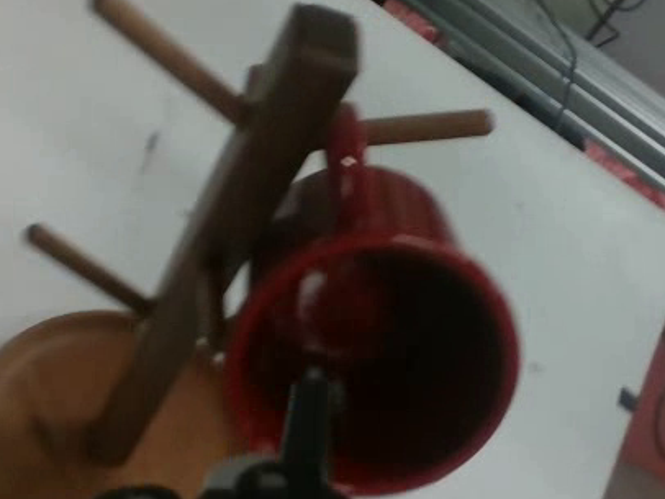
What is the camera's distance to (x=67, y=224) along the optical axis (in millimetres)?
609

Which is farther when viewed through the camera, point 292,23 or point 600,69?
point 600,69

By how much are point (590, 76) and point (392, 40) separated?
27.6 centimetres

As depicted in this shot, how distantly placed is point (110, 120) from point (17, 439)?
0.242m

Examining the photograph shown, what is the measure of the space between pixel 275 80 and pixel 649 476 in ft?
4.215

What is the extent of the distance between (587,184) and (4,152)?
0.461 metres

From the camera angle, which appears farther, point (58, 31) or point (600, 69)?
point (600, 69)

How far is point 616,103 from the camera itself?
1.007 metres

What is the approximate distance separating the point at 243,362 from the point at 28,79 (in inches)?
15.67

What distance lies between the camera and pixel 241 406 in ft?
1.087

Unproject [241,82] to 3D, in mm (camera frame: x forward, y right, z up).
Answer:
(737, -67, 124)

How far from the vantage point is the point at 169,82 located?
0.710 m

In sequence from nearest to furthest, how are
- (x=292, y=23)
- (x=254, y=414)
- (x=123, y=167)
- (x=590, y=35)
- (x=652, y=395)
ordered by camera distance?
(x=292, y=23) → (x=254, y=414) → (x=123, y=167) → (x=590, y=35) → (x=652, y=395)

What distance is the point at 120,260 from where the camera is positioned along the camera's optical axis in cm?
60.8

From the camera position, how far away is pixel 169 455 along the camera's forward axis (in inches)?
21.08

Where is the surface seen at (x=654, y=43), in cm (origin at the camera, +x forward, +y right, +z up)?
(116.2, 38.3, 24.6)

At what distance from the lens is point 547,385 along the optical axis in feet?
2.243

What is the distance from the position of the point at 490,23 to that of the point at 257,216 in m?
0.724

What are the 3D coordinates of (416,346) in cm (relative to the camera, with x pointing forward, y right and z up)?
(40.9, 3.5, -4.0)

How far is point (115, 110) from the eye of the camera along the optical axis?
0.675 m

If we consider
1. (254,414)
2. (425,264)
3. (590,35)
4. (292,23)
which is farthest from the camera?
(590,35)

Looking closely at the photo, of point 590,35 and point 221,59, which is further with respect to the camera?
point 590,35

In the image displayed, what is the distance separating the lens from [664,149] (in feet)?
3.324
